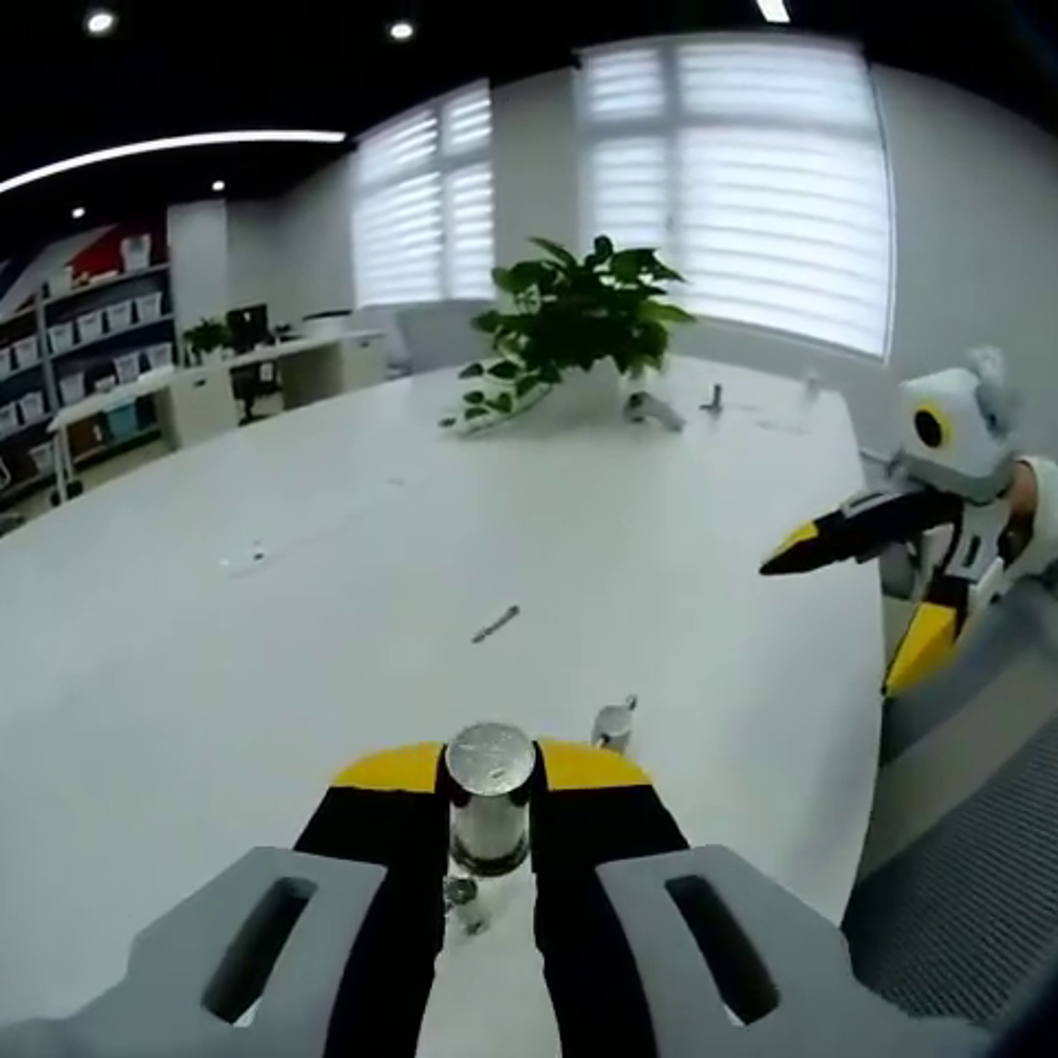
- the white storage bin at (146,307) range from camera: 131 inches.
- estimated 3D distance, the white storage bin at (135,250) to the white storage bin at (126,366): 48 inches.
